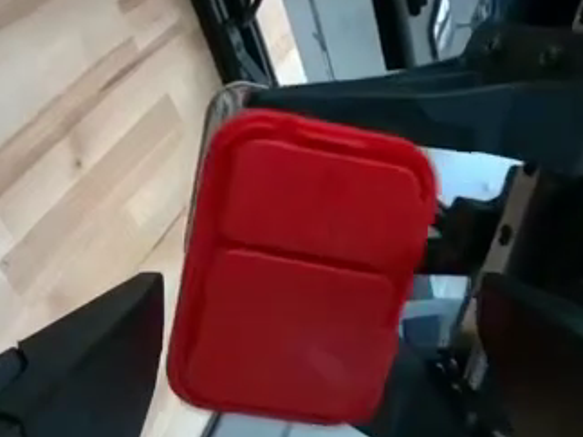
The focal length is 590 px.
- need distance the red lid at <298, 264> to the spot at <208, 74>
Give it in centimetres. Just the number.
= 47.6
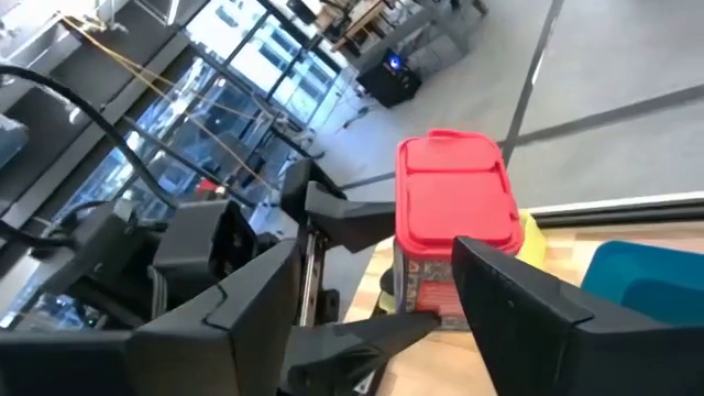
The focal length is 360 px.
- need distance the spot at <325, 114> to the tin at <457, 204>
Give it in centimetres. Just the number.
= 503.3
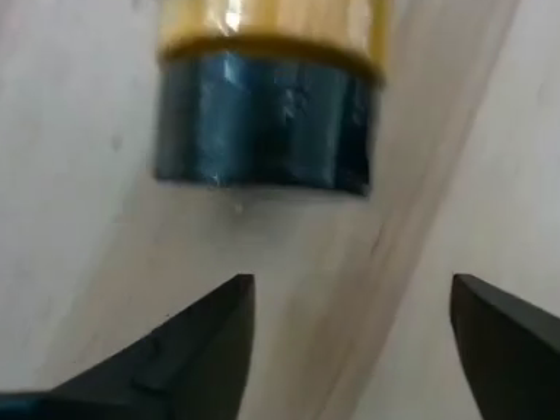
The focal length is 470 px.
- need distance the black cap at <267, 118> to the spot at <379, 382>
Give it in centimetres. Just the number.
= 9.0
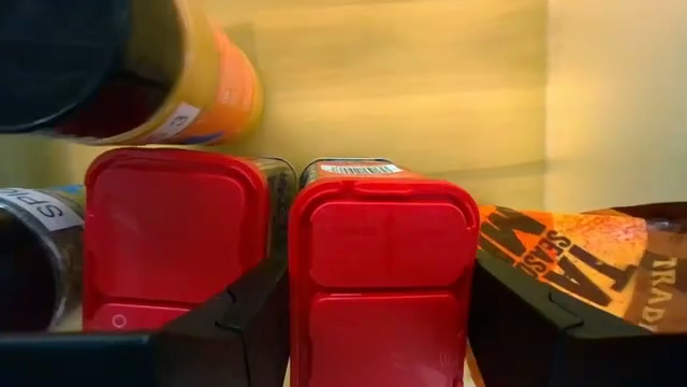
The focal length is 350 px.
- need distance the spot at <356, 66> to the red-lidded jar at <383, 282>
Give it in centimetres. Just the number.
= 11.7
